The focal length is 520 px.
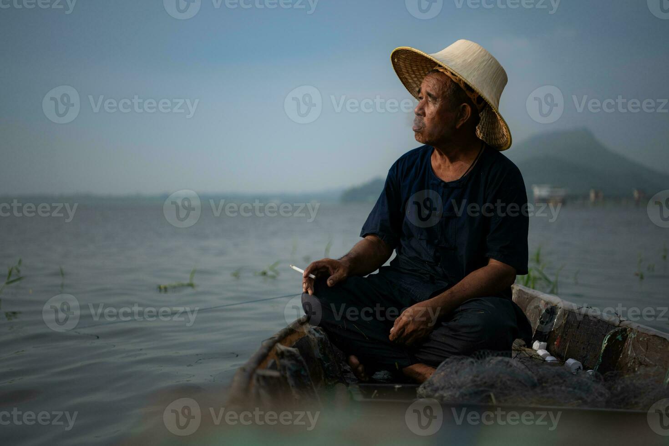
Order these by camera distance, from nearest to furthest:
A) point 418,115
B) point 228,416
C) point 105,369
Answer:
point 228,416 < point 418,115 < point 105,369

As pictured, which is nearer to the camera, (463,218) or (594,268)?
(463,218)

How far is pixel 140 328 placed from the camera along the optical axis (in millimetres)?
4039

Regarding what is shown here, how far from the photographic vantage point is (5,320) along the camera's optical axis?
13.9ft

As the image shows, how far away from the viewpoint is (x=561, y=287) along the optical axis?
242 inches

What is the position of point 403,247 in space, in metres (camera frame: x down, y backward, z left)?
(0.13, -2.73, -0.36)

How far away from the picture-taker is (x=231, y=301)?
5059 millimetres

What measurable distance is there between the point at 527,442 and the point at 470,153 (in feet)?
4.42

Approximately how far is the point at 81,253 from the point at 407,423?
914 cm

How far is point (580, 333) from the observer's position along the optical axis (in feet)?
8.93

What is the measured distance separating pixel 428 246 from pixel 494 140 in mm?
650

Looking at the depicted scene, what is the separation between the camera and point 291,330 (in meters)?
2.05

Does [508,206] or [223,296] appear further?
[223,296]

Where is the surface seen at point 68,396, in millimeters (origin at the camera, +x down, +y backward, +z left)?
(870, -2609, 1330)

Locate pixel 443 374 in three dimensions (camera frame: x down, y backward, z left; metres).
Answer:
(0.56, -1.94, -0.41)

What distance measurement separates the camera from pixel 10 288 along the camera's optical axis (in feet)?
18.2

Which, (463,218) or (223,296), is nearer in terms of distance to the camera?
(463,218)

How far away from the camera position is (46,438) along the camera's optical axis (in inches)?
83.7

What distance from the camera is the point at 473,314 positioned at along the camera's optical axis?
220 centimetres

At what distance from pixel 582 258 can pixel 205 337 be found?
7.25m

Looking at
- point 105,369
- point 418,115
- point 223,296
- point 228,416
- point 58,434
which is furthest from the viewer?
point 223,296

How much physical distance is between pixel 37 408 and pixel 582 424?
2353 millimetres

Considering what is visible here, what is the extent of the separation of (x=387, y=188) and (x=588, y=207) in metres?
36.2
